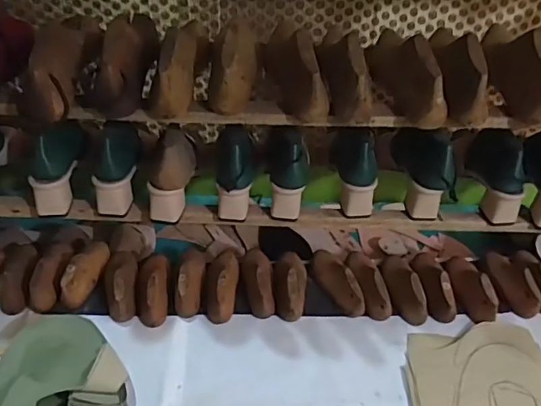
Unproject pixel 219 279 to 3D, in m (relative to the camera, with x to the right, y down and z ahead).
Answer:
(-0.078, 0.118, 0.780)

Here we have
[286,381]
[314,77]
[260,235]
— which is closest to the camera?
[314,77]

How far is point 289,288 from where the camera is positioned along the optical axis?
777mm

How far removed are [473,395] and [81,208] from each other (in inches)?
25.66

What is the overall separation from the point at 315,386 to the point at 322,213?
0.277m

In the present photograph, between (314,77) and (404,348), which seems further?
(404,348)

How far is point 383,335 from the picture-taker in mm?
782

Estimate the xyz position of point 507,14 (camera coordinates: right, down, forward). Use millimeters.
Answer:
(447, -355, 953)

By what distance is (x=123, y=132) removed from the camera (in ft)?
2.567

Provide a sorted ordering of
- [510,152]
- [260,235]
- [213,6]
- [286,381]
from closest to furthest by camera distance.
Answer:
[286,381] < [510,152] < [213,6] < [260,235]

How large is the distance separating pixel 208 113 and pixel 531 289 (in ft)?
1.894

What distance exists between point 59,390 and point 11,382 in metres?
0.061

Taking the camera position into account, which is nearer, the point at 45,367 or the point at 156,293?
the point at 45,367

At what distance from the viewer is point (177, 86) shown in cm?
65.2

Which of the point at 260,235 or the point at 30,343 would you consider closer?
the point at 30,343

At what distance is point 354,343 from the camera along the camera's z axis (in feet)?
2.509

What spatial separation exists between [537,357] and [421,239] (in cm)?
42.7

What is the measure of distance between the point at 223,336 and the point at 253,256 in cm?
14.7

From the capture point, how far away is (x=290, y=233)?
111.1 centimetres

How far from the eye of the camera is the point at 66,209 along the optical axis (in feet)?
2.578

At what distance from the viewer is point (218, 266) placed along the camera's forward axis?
0.830 meters

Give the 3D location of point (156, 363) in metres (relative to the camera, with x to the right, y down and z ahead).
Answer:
(-0.163, 0.230, 0.726)

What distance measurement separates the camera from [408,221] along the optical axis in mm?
817
